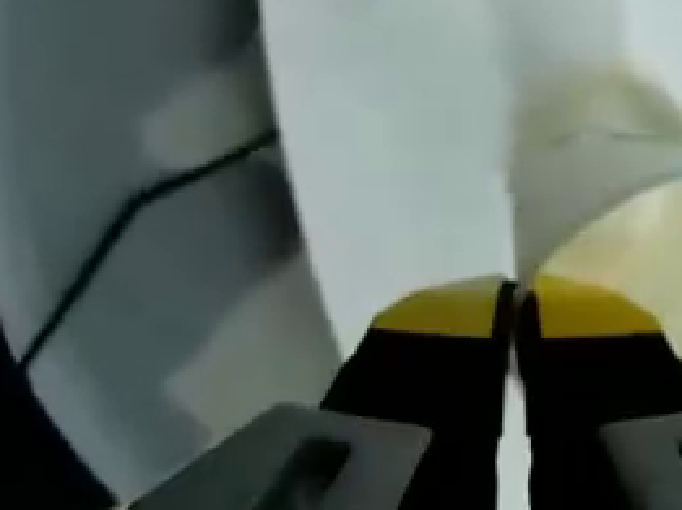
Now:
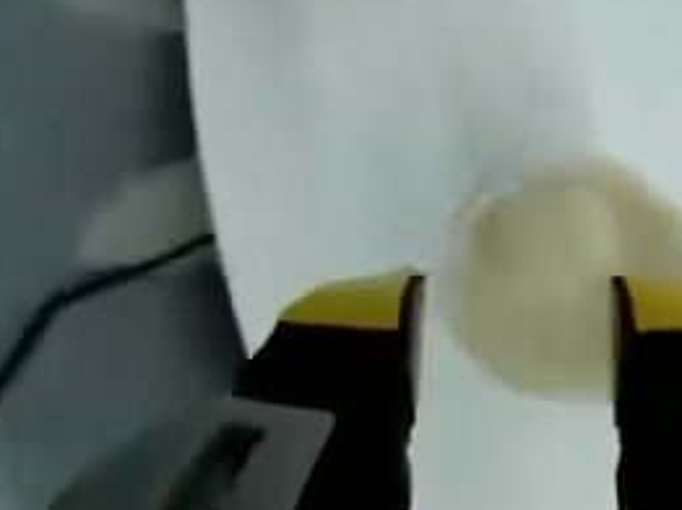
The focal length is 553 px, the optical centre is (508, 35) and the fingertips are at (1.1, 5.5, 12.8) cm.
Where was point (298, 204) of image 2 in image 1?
[360, 111]
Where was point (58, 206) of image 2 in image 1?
[131, 112]
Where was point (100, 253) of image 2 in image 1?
[170, 153]
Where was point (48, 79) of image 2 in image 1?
out of view
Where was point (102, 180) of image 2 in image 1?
[170, 83]
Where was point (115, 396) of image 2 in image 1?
[184, 288]
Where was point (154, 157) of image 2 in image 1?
[215, 54]
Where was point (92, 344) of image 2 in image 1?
[167, 242]
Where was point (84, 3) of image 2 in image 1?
out of view
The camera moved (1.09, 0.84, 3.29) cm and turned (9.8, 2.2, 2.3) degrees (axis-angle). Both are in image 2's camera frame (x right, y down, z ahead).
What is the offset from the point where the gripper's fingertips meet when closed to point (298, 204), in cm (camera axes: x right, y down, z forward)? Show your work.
Match in image 1: (360, 111)
Lens distortion: too large to triangulate
Depth: about 24.7 cm
Right of the camera: about -10.3 cm
Down from the camera: about 8.3 cm
Offset = (right, down, depth) - fingertips = (-10.3, 8.3, 24.7) - (1.1, 5.5, 12.8) = (-11.4, 2.8, 11.9) cm
Between the fingers? no
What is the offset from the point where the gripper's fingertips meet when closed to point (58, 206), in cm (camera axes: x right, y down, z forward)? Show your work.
Match in image 1: (131, 112)
Lens distortion: too large to triangulate
Depth: about 19.6 cm
Right of the camera: about -22.3 cm
Down from the camera: about 8.5 cm
Offset = (right, down, depth) - fingertips = (-22.3, 8.5, 19.6) - (1.1, 5.5, 12.8) = (-23.4, 3.0, 6.8) cm
Between the fingers? no
